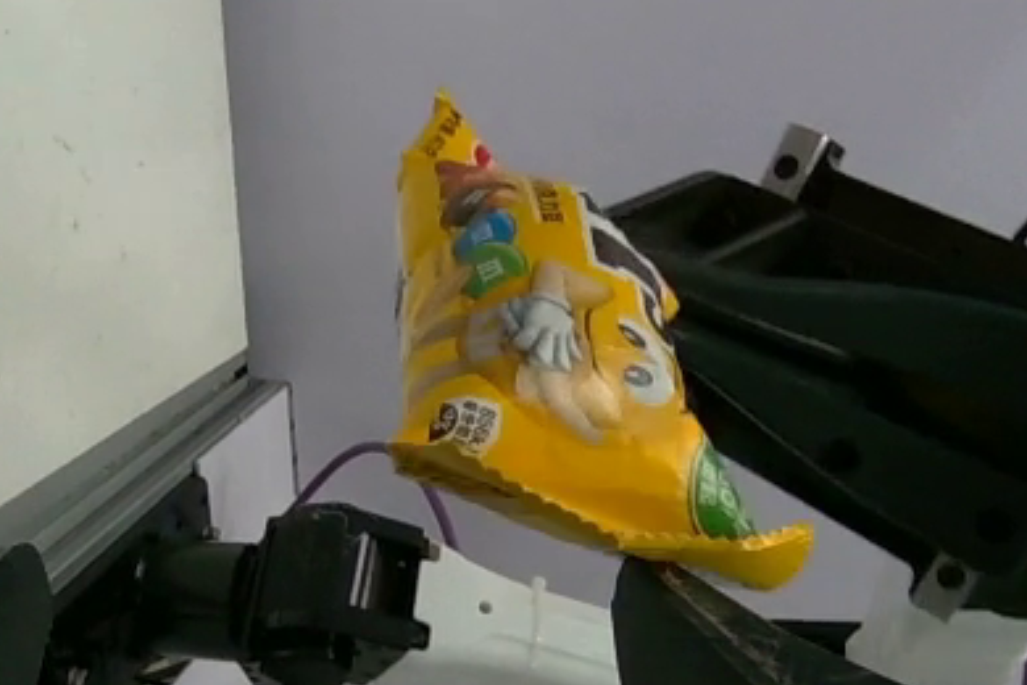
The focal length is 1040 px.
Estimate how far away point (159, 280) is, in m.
0.583
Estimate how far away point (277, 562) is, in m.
0.498
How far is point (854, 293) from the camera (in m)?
0.210
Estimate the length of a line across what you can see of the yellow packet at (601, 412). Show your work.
True span ≈ 7.4 cm
Endpoints: (403, 268), (804, 560)
Span in the image = √((804 - 403)² + (560 - 268)²) = 496 px
